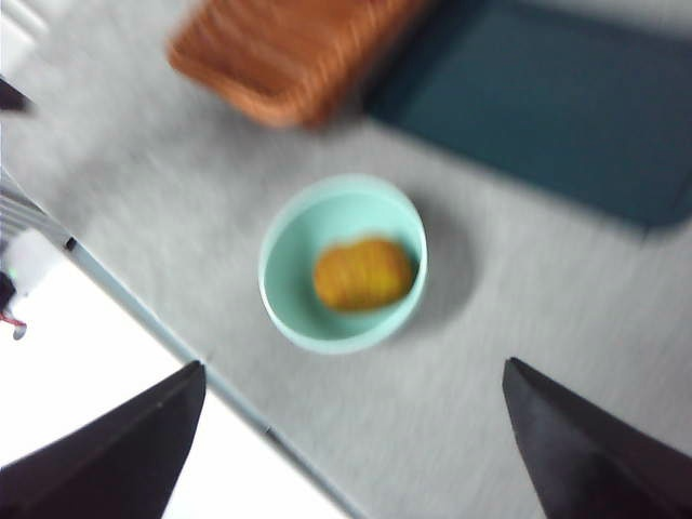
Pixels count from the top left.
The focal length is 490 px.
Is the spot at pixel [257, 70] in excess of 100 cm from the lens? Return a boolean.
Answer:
False
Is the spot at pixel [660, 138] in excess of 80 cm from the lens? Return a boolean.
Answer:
False
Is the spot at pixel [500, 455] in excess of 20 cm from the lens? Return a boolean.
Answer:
True
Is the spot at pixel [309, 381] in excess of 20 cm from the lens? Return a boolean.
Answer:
True
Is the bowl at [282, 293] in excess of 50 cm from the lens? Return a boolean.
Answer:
False
